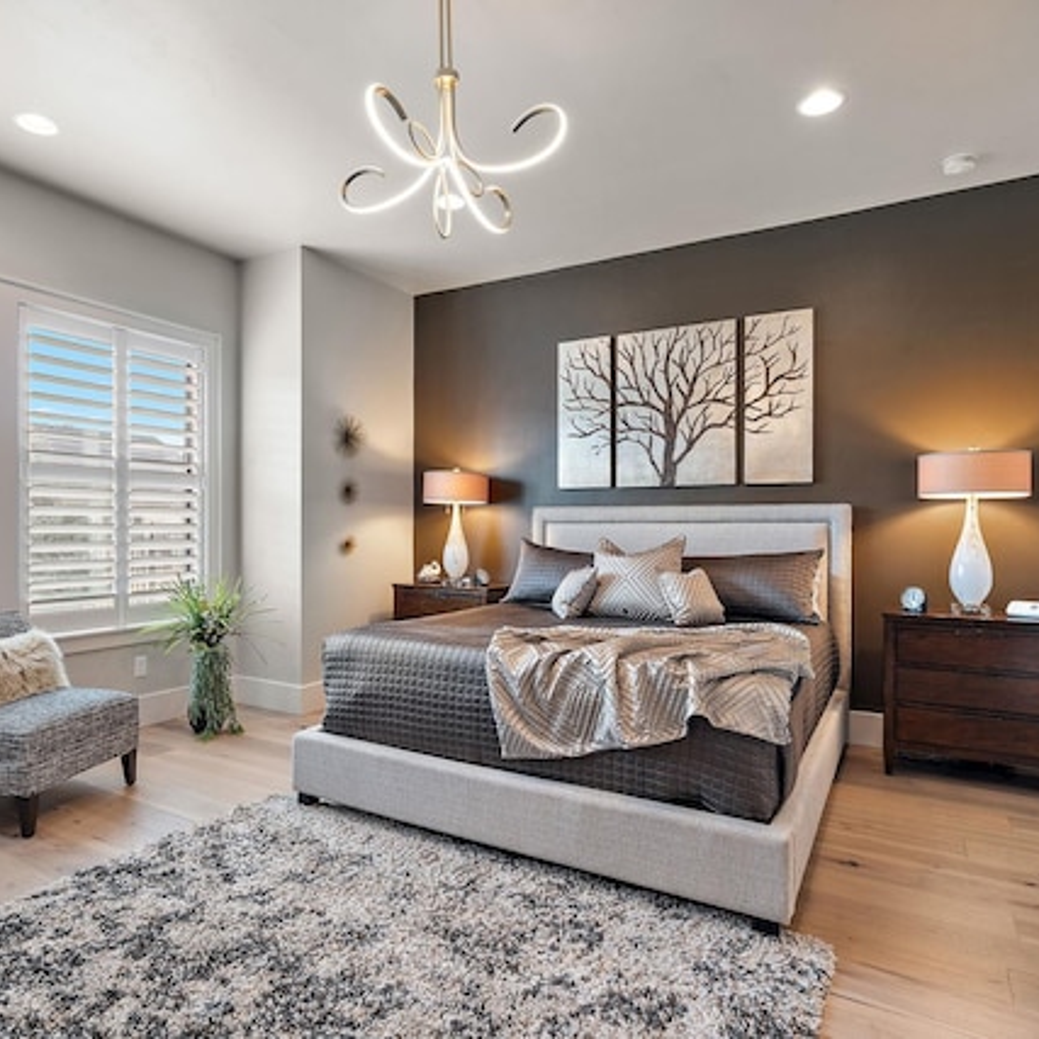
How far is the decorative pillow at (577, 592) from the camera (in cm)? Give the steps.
Edge pixels: (589, 566), (562, 619)
Physical size ≈ 30.6 cm
Size in the image = √((589 − 562)² + (619 − 566)²) = 59 px
Focal length ≈ 730 px
Distance = focal length × physical size / size in the image = 730 × 30.6 / 59 = 378.6 cm
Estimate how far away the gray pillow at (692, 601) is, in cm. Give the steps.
Edge pixels: (665, 605), (723, 606)
Physical size ≈ 27.2 cm
Size in the image = √((723 − 665)² + (606 − 605)²) = 58 px
Distance = focal length × physical size / size in the image = 730 × 27.2 / 58 = 342.3 cm
